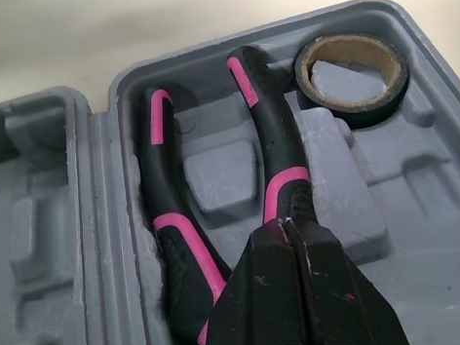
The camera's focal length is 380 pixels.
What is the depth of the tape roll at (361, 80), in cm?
14.5
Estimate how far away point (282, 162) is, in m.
0.120
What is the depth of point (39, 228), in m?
0.129
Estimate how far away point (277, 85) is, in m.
0.140
